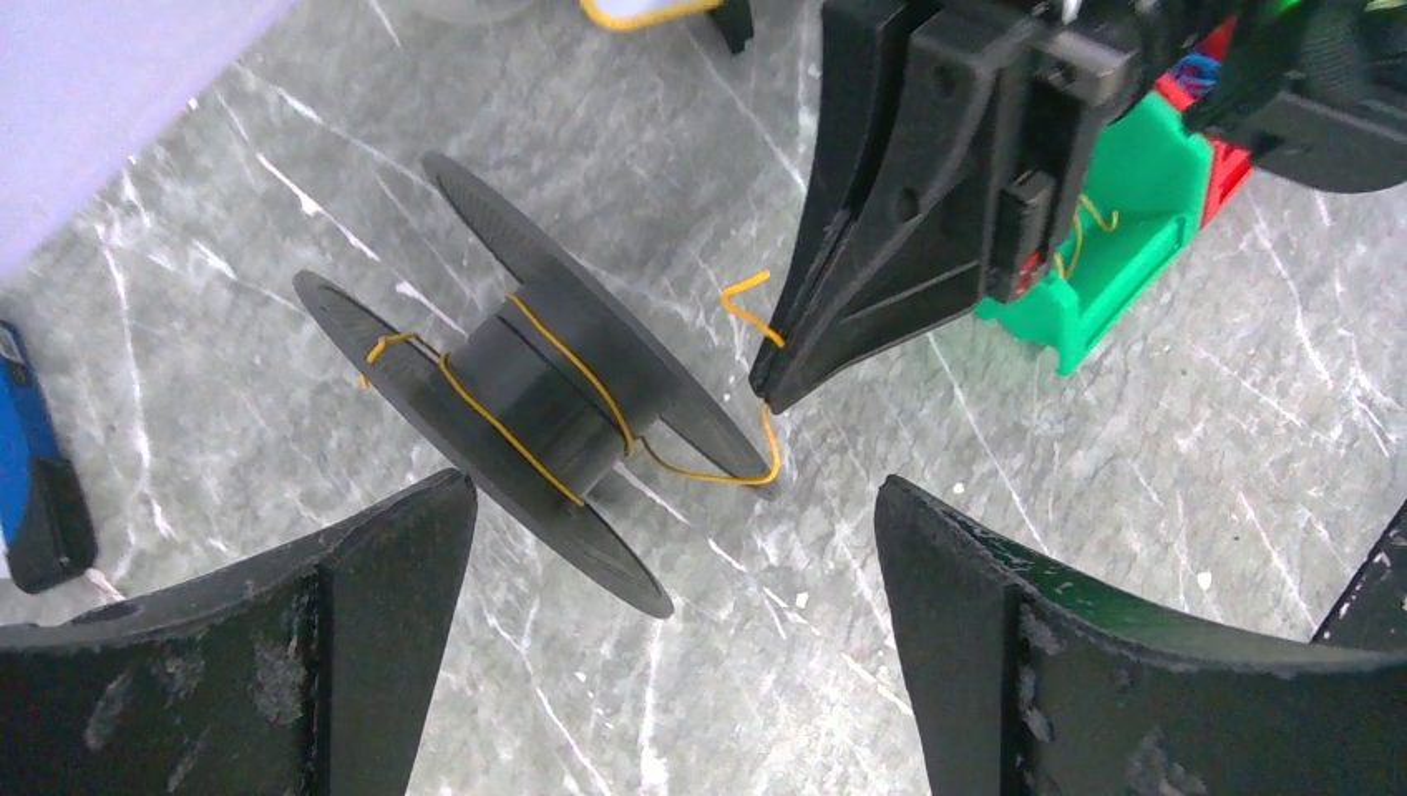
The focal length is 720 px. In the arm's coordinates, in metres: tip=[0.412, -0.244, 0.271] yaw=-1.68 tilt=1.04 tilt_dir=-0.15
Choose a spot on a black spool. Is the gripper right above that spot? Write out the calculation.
Black spool: pixel (515, 372)
Where the gripper would land: (657, 502)
Offset right in the image ≈ -0.050 m
Offset up in the image ≈ 0.040 m
Image right, in the arm's axes = (cos(yaw), sin(yaw)) = (cos(-1.68), sin(-1.68)) = (-0.109, -0.994)
Image up, in the arm's axes = (-sin(yaw), cos(yaw)) = (0.994, -0.109)
Move = offset right × image right + offset up × image up = -0.050 × (-0.109, -0.994) + 0.040 × (0.994, -0.109) = (0.045, 0.045) m
New position = tip + move = (0.412, -0.244) + (0.045, 0.045) = (0.457, -0.199) m
Distance to move = √(0.045² + 0.045²) = 0.064 m
Lined up (within 0.02 m)? 0.064 ≥ 0.02, so no
